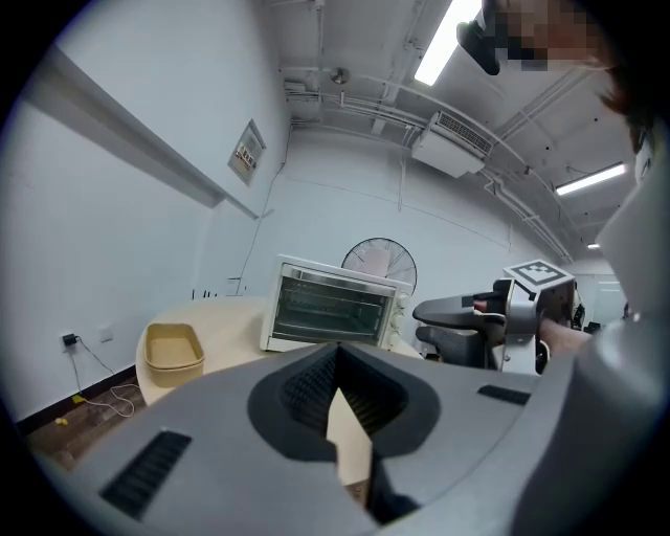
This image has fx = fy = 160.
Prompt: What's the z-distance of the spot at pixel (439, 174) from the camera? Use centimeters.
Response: 202.4 centimeters or so.

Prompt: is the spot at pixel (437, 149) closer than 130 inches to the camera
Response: yep

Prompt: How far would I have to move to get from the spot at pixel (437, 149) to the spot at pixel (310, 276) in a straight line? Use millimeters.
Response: Roughly 2367 millimeters in a straight line.

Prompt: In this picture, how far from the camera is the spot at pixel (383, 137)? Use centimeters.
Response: Estimated at 189.8 centimeters.

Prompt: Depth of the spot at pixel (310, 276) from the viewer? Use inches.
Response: 15.4 inches or so.

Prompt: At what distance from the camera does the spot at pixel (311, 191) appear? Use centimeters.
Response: 190.7 centimeters or so.

